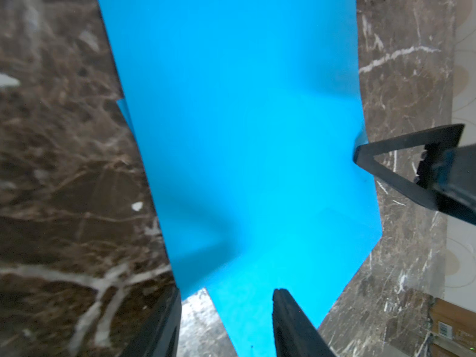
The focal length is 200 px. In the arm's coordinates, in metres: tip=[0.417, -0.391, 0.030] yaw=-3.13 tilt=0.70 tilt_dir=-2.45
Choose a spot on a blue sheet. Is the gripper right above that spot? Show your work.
Blue sheet: pixel (239, 74)
Going straight down, the gripper lands at: (209, 283)
Error right in the picture ≈ 0.016 m
Error up in the picture ≈ 0.104 m
Picture right, in the arm's axes = (cos(yaw), sin(yaw)) = (cos(-3.13), sin(-3.13)) = (-1.000, -0.012)
Picture up, in the arm's axes = (-sin(yaw), cos(yaw)) = (0.012, -1.000)
Move = error right × picture right + error up × picture up = 0.016 × (-1.000, -0.012) + 0.104 × (0.012, -1.000) = (-0.015, -0.104) m
Goal = tip + move = (0.417, -0.391) + (-0.015, -0.104) = (0.402, -0.495) m
Distance to move = √((-0.015)² + (-0.104)²) = 0.105 m
Lined up (within 0.02 m)? 0.105 ≥ 0.02, so no
